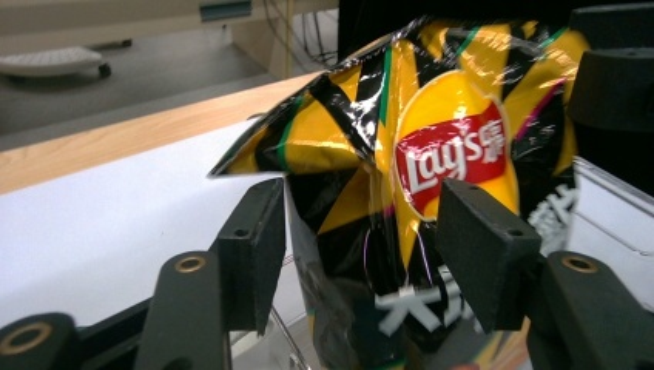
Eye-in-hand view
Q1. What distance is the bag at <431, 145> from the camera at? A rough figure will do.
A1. 126mm.

